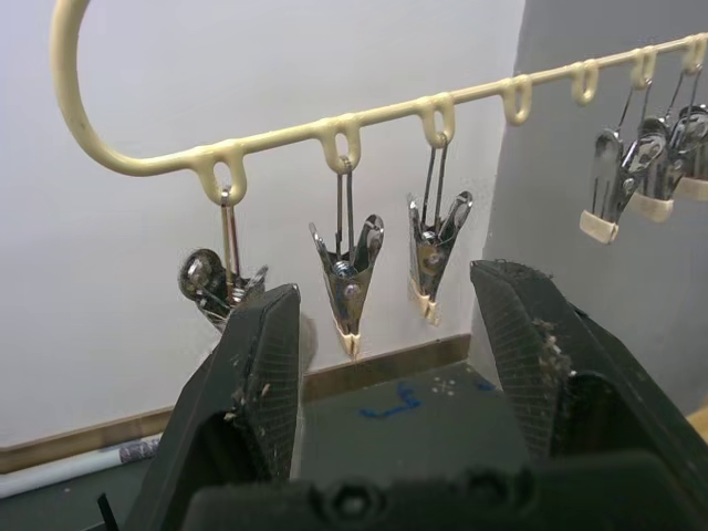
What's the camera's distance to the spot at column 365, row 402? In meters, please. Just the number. 0.908
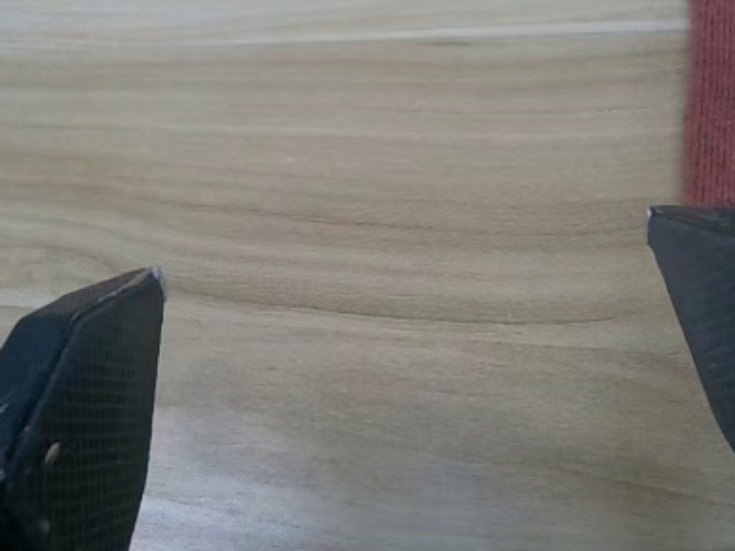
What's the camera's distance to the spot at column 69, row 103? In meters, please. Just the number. 0.227
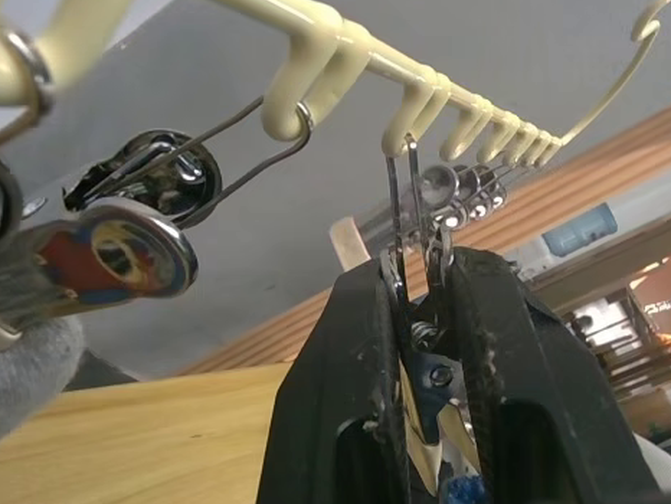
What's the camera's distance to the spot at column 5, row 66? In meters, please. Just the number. 0.074
